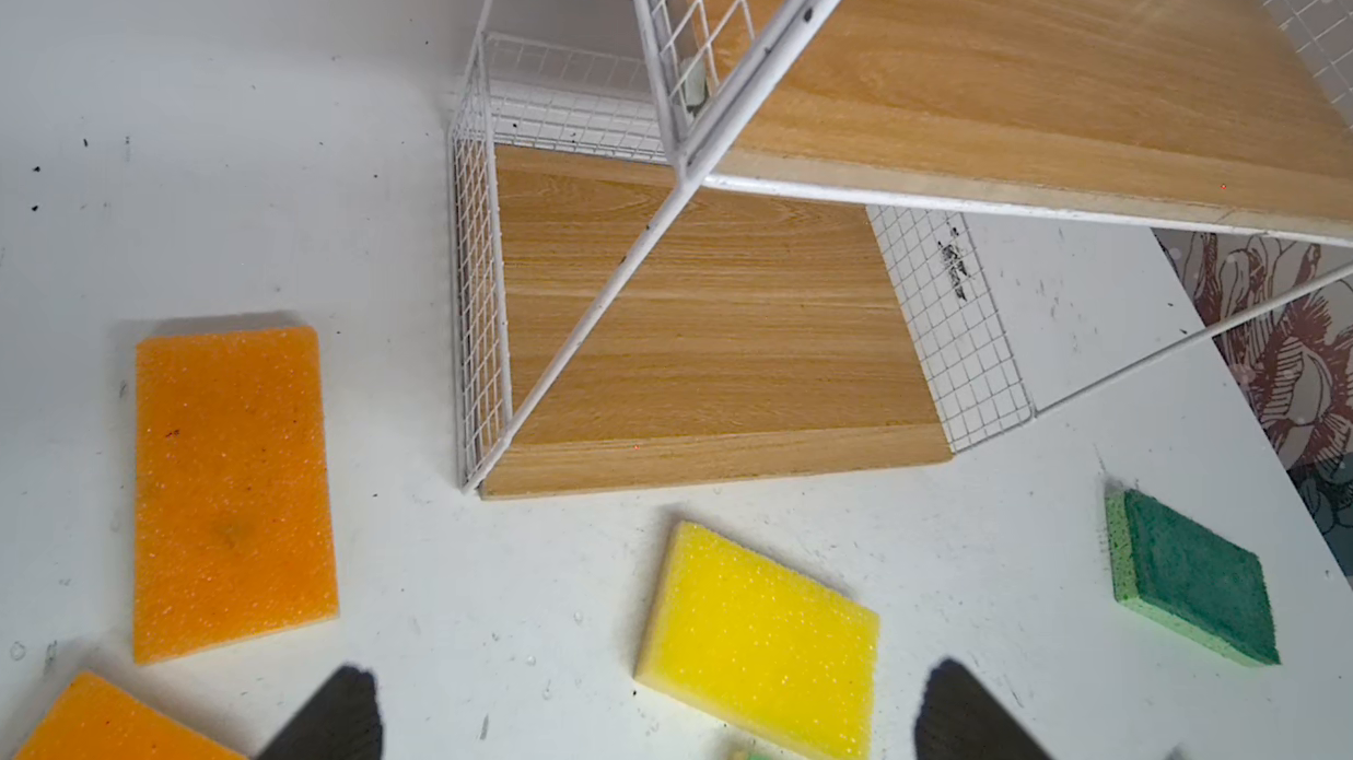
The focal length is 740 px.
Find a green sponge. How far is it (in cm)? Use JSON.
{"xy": [1191, 583], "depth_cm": 47.8}
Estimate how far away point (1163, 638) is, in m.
0.475
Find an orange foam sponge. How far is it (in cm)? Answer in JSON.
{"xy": [236, 533], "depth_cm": 28.6}
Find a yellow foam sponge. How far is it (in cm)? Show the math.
Pixel: (761, 647)
Endpoints: (656, 598), (873, 697)
Apparent span = √((873 − 656)² + (697 − 598)²) = 239 px
Physical span ≈ 11.8 cm
Distance from the camera = focal length × physical span ÷ apparent span = 740 × 11.8 ÷ 239 = 36.5 cm
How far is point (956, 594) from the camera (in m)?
0.428
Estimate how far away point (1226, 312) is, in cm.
70.8
